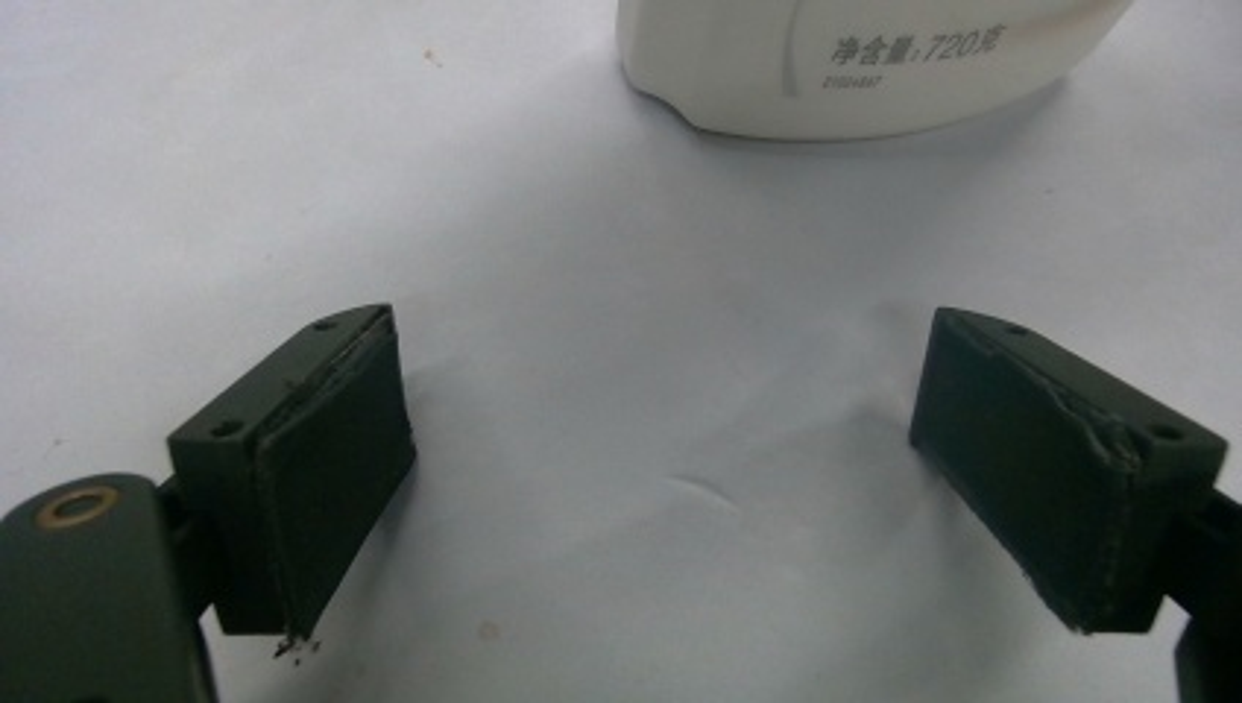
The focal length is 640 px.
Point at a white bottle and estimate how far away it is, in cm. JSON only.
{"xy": [774, 68], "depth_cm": 10.9}
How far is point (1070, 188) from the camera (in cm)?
12.5
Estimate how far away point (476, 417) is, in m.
0.10
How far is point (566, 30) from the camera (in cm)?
14.0
